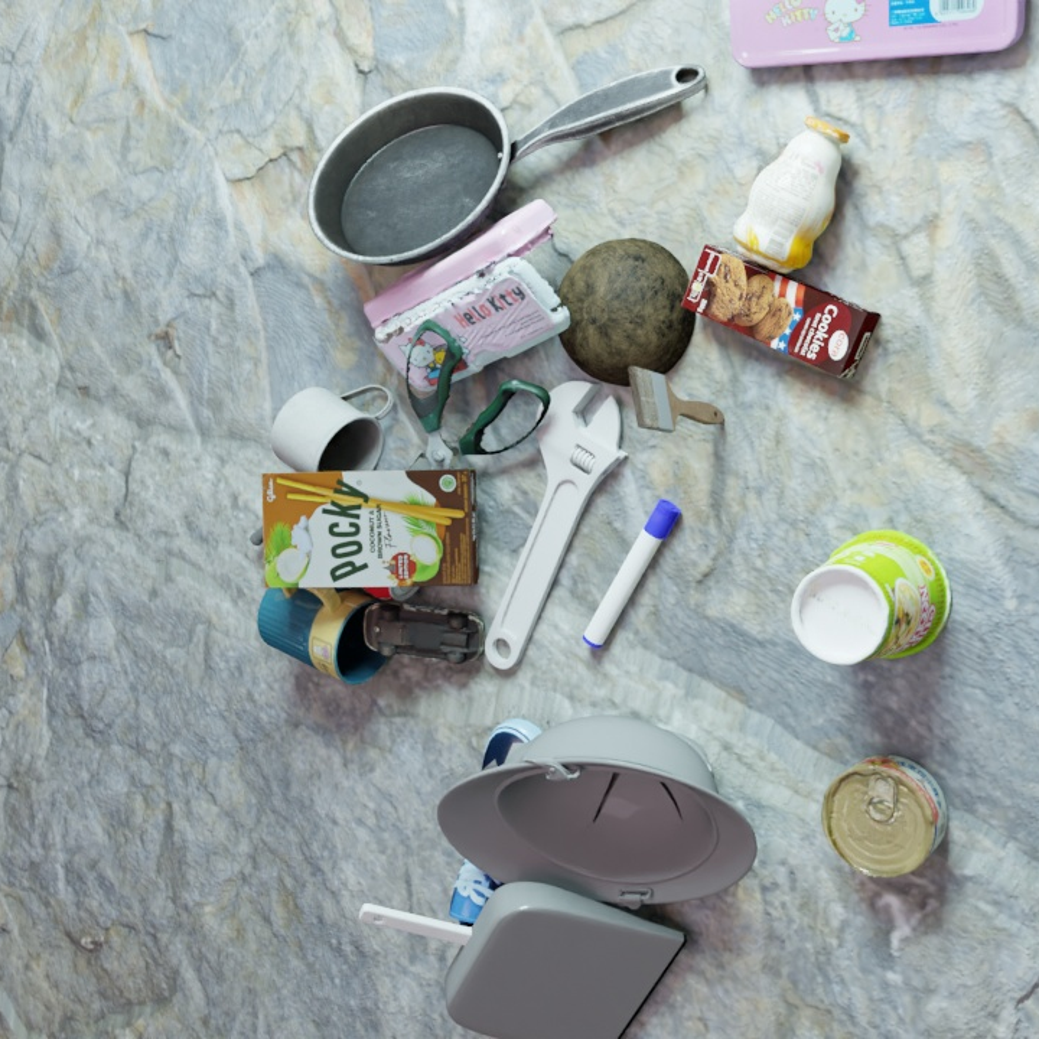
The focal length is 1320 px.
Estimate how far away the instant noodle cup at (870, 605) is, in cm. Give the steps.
Endpoints: (791, 600), (950, 599)
True size ≈ 11.5 cm
Size in the image = √((950 - 791)² + (600 - 599)²) = 159 px
Depth = focal length × true size / size in the image = 1320 × 11.5 / 159 = 95.5 cm
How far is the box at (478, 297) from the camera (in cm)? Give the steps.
Endpoints: (371, 328), (555, 216)
True size ≈ 18.3 cm
Size in the image = √((555 - 371)² + (328 - 216)²) = 215 px
Depth = focal length × true size / size in the image = 1320 × 18.3 / 215 = 112.4 cm
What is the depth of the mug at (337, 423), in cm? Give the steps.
Endpoints: (271, 428), (382, 428)
True size ≈ 10.3 cm
Size in the image = 382 - 271 = 111 px
Depth = focal length × true size / size in the image = 1320 × 10.3 / 111 = 122.5 cm
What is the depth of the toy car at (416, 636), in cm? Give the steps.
Endpoints: (362, 625), (483, 640)
True size ≈ 11.1 cm
Size in the image = √((483 - 362)² + (640 - 625)²) = 122 px
Depth = focal length × true size / size in the image = 1320 × 11.1 / 122 = 120.1 cm
